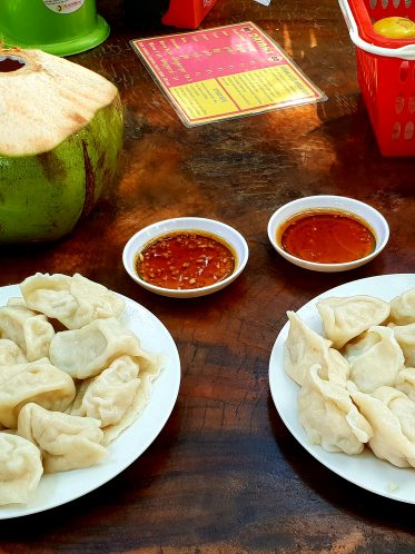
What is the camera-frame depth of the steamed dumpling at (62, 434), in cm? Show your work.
Opposite edges: (17, 433), (105, 433)
True size across the line of sight ≈ 5.4 cm
Apparent size = 105 - 17 = 88 px
Focal length ≈ 750 px
Depth = focal length * true size / apparent size = 750 * 5.4 / 88 = 46.0 cm
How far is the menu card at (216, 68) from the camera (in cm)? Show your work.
Opposite edges: (131, 42), (326, 97)
True size across the line of sight ≈ 25.1 cm
Apparent size = sqrt((326 - 131)^2 + (97 - 42)^2) = 203 px
Depth = focal length * true size / apparent size = 750 * 25.1 / 203 = 92.7 cm
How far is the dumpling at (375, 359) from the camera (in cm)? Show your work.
Opposite edges: (375, 326), (374, 390)
True size across the line of sight ≈ 4.5 cm
Apparent size = sqrt((375 - 374)^2 + (390 - 326)^2) = 64 px
Depth = focal length * true size / apparent size = 750 * 4.5 / 64 = 52.7 cm
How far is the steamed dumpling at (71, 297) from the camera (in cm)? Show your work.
Opposite edges: (32, 275), (116, 317)
True size across the line of sight ≈ 7.1 cm
Apparent size = sqrt((116 - 32)^2 + (317 - 275)^2) = 94 px
Depth = focal length * true size / apparent size = 750 * 7.1 / 94 = 56.6 cm
